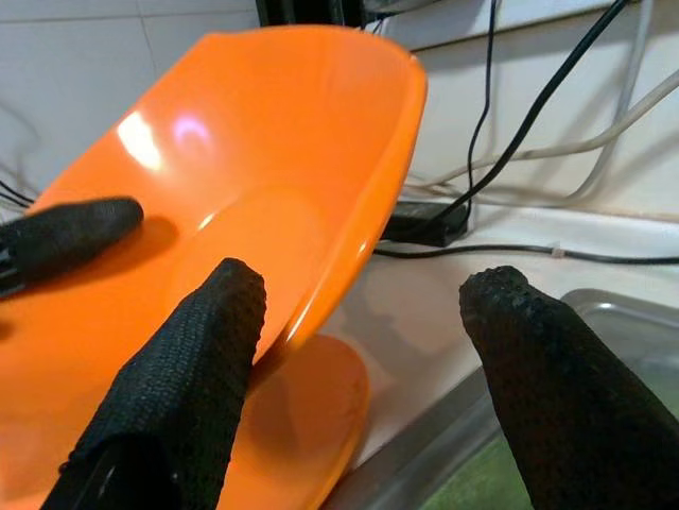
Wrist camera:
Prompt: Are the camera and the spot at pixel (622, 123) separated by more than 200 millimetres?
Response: yes

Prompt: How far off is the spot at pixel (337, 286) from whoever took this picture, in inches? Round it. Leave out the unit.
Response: 4

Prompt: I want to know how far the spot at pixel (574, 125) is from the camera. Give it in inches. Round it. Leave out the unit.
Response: 15

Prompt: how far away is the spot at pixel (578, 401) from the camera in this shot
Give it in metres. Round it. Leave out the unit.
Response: 0.06

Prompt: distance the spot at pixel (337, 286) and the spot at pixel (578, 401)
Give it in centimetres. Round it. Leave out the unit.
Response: 5

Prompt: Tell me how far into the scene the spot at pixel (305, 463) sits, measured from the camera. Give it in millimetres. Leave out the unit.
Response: 211

